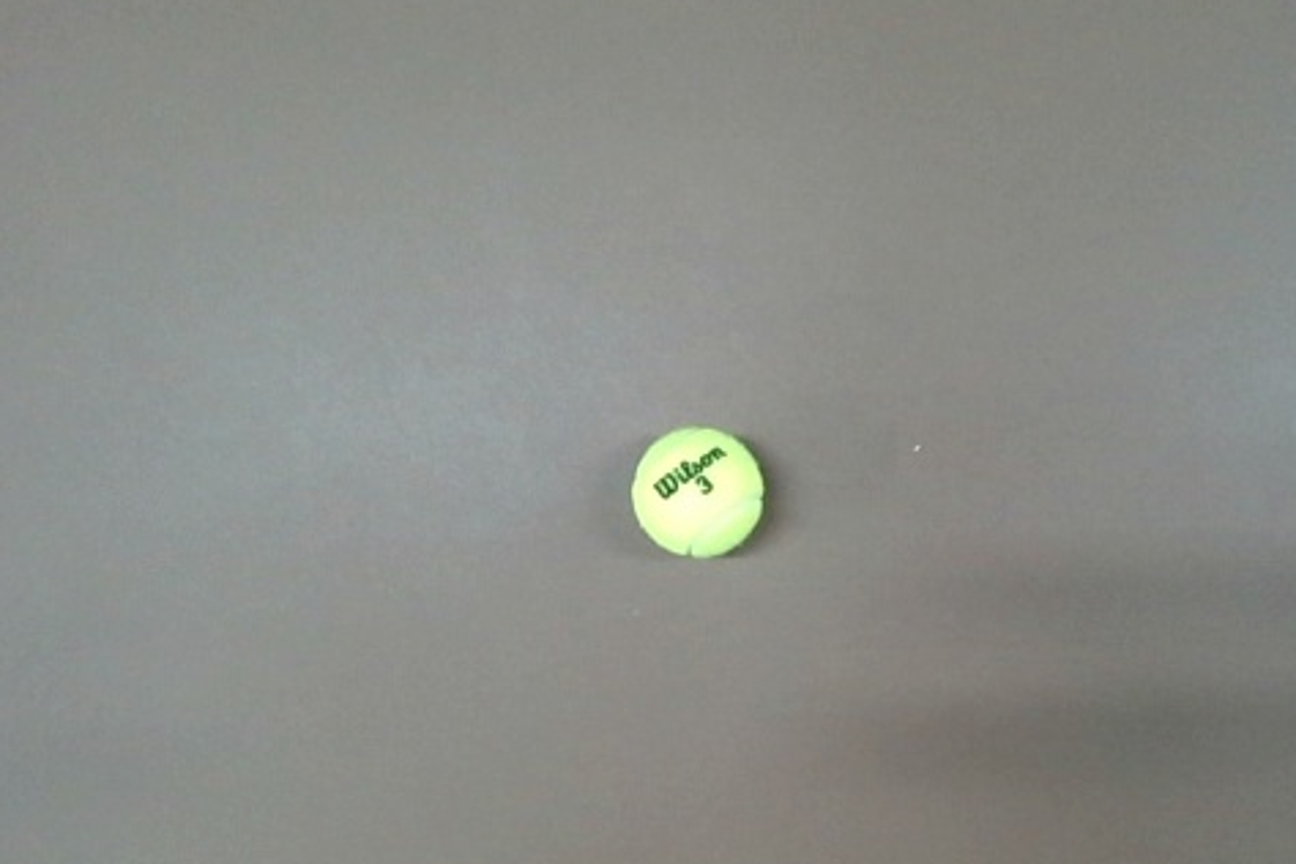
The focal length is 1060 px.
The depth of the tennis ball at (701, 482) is 21.1 inches.
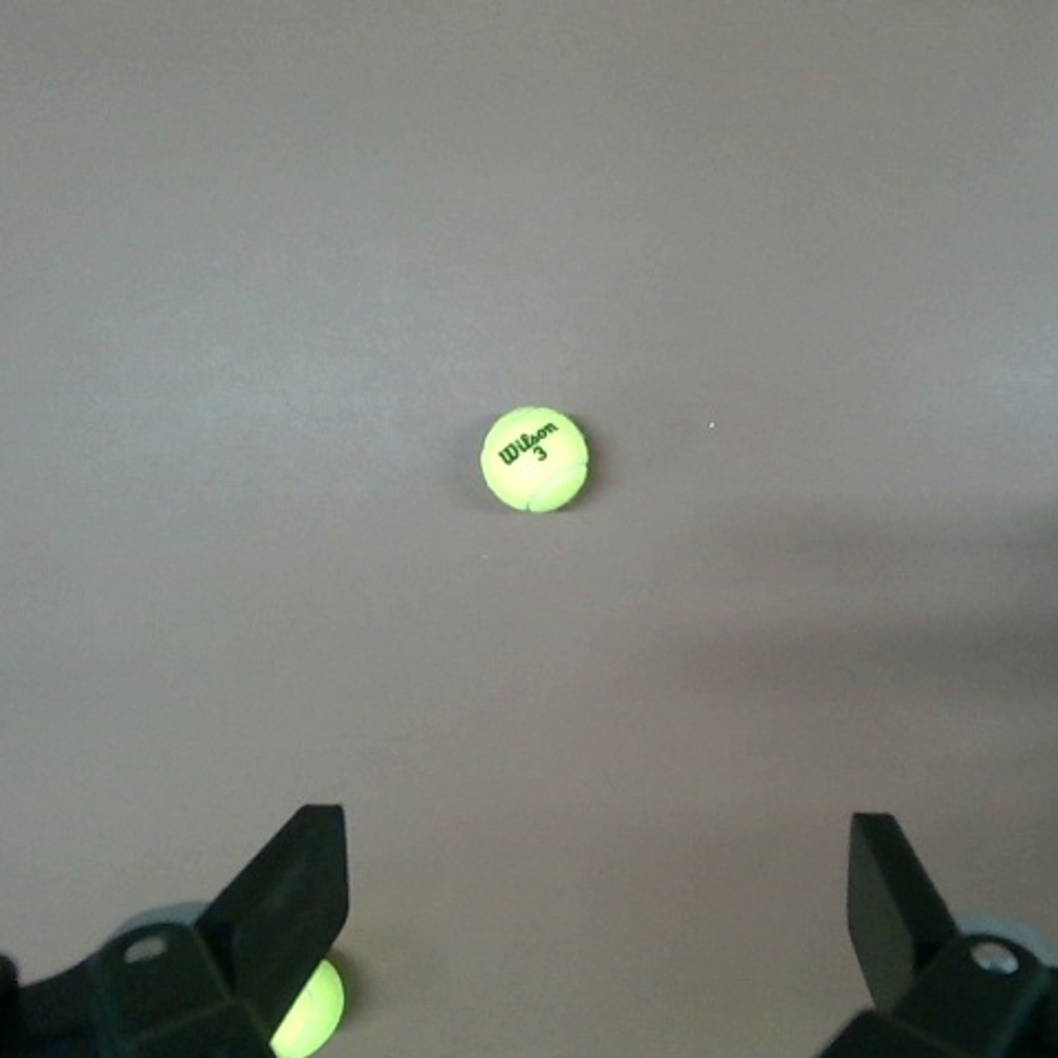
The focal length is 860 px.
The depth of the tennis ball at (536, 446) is 21.0 inches.
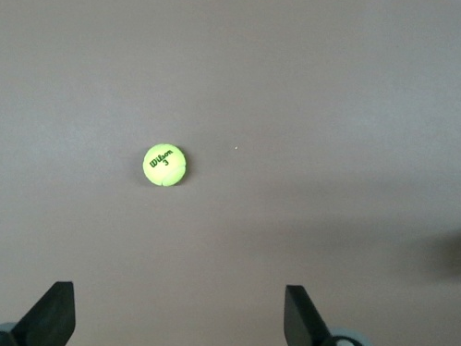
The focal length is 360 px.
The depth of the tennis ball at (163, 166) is 21.9 inches.
